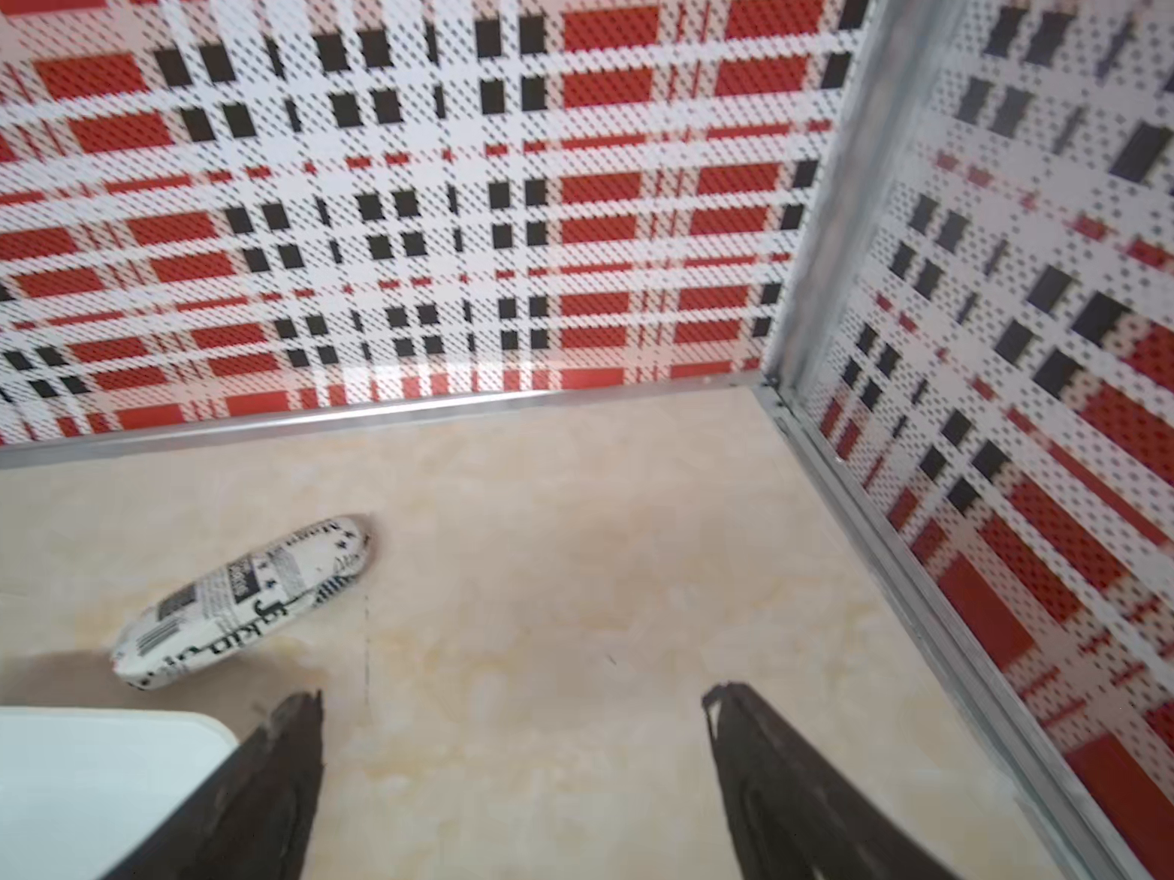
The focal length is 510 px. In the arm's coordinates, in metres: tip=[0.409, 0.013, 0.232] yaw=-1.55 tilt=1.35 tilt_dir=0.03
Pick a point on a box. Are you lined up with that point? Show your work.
Box: at (13, 812)
Spot straight below the gripper: below the picture
Gap right in the picture ≈ -0.298 m
Gap up in the picture ≈ 0.053 m
Picture right, in the arm's axes = (cos(yaw), sin(yaw)) = (cos(-1.55), sin(-1.55)) = (0.021, -1.000)
Picture up, in the arm's axes = (-sin(yaw), cos(yaw)) = (1.000, 0.021)
Move = gap right * picture right + gap up * picture up = -0.298 * (0.021, -1.000) + 0.053 * (1.000, 0.021) = (0.047, 0.299) m
Target = tip + move = (0.409, 0.013) + (0.047, 0.299) = (0.456, 0.312) m
Distance to move = sqrt(0.047^2 + 0.299^2) = 0.303 m
Lined up (within 0.02 m)? 0.303 >= 0.02, so no
